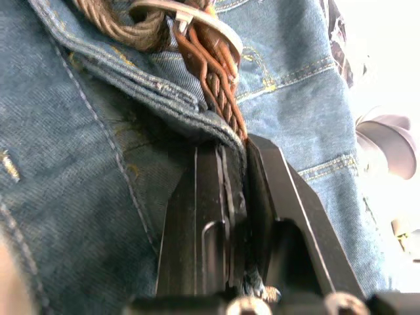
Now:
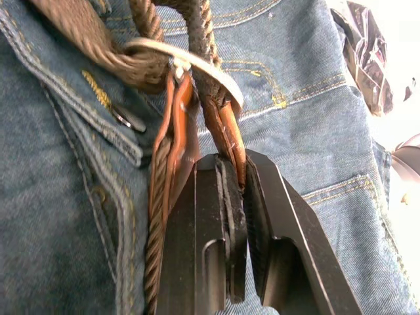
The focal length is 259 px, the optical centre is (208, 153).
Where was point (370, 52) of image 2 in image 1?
[331, 33]
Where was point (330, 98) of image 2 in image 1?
[317, 82]
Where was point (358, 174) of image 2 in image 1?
[342, 154]
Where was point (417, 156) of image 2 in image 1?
[377, 131]
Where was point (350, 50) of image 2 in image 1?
hidden
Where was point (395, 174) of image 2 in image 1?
[358, 149]
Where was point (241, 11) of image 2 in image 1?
out of view
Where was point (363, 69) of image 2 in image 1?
hidden
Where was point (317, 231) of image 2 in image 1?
on the gripper
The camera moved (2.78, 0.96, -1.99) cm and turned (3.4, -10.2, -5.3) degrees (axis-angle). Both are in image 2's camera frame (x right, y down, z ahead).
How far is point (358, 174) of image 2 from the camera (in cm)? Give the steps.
Match in image 1: (342, 154)
Lens distortion: small
Without the rotation = (342, 154) rotated by (-3.4, 10.2, 5.3) degrees = (406, 187)
Parallax in x = 406 − 358 = 48 px
Pixels from centre = 406 − 208 = 198 px
Depth = (focal length × move right − pixels from centre × move ahead) / parallax = (259 × 2.78 − 198 × (-1.99)) / 48 = (720.02 − (-394.02)) / 48 = 1114.04 / 48 = 23.2 cm
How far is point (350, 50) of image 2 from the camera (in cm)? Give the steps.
Match in image 1: hidden, so can't triangulate
Depth ≈ 39.1 cm
